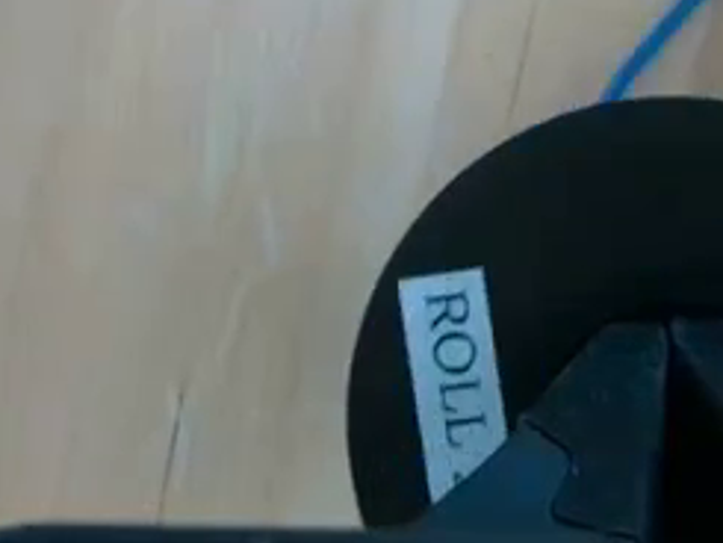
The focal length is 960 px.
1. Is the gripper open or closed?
I can't tell whether the gripper is open or closed, because only part of it is in view.
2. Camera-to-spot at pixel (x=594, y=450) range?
3 inches
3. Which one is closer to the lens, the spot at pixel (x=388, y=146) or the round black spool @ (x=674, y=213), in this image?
the round black spool @ (x=674, y=213)
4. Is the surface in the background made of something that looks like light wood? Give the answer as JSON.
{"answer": "yes"}
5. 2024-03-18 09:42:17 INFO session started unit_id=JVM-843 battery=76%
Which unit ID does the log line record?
The log line records the unit ID JVM-843.
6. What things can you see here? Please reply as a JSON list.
["wooden surface", "black round object", "white label with dark lettering", "blue cord-like strand", "dark gripper parts"]
